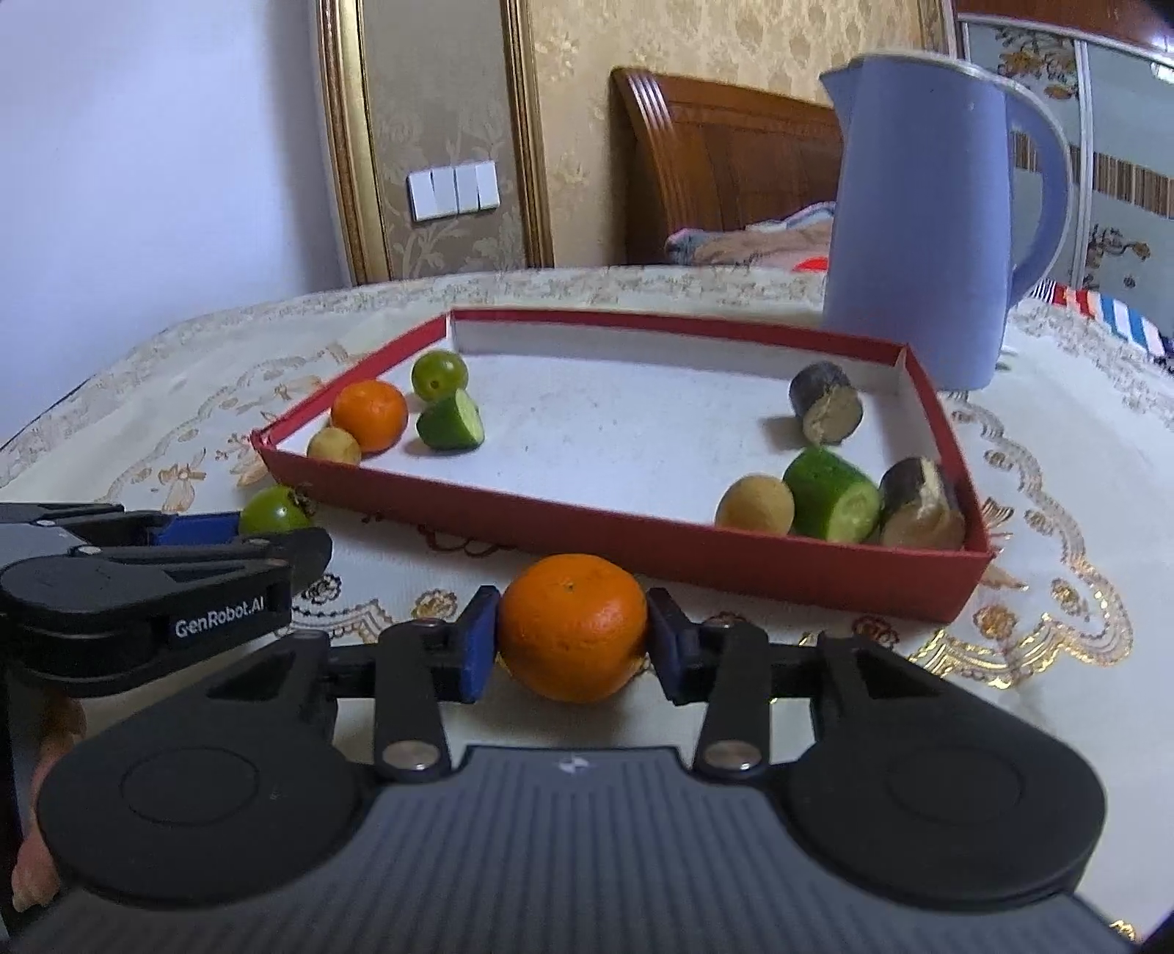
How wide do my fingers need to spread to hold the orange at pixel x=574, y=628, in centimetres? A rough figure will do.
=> 3 cm
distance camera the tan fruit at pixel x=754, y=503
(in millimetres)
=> 186 mm
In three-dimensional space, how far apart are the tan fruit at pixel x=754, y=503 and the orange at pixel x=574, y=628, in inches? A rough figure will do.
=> 4 in
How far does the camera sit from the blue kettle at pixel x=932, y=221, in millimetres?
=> 270 mm
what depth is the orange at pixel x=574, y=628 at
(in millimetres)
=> 118 mm
